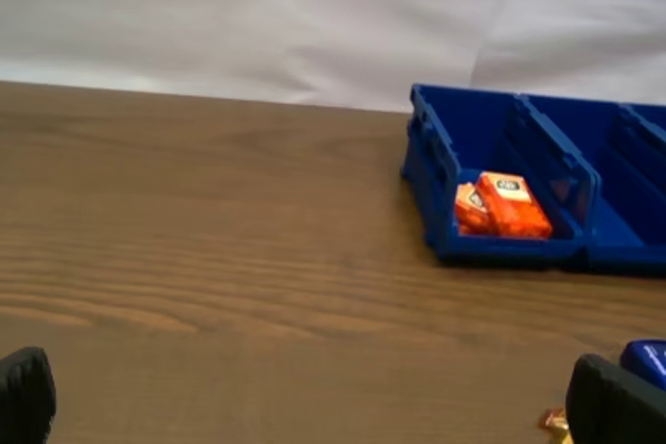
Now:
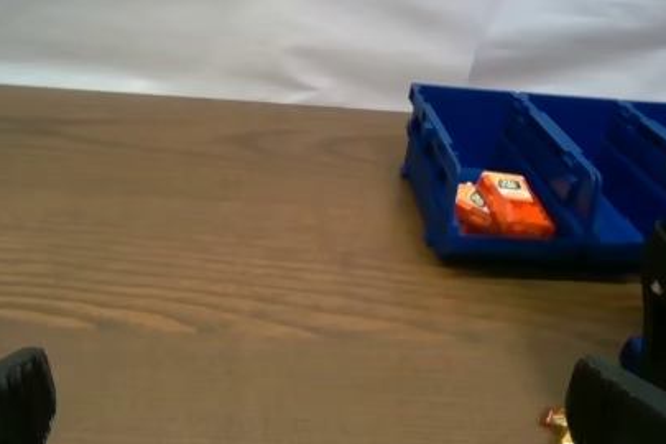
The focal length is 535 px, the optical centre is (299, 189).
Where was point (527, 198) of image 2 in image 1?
[525, 198]
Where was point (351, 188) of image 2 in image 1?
[352, 188]
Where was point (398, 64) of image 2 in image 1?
[400, 66]
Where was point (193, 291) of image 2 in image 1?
[193, 290]
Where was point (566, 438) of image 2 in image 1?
[566, 440]
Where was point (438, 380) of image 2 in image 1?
[438, 382]
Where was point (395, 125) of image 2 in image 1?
[396, 126]
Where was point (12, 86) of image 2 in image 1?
[13, 82]
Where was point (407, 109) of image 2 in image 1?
[407, 110]
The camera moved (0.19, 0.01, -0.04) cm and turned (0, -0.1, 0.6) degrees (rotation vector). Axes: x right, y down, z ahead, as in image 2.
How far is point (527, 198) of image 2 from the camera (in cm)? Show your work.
In image 1: (525, 198)
Lens distortion: small
Corrected for the turn = (525, 198) rotated by (0, 0.1, -0.6) degrees = (526, 196)
Shift in y = 196 - 198 = -2 px, too small to triangulate
Depth by eye ~ 39.0 cm
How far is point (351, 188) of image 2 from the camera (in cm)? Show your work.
In image 1: (352, 188)
Lens distortion: small
Corrected for the turn = (352, 188) rotated by (0, 0.1, -0.6) degrees = (353, 187)
Shift in x = 353 - 351 = 2 px, too small to triangulate
Depth by eye ~ 47.3 cm
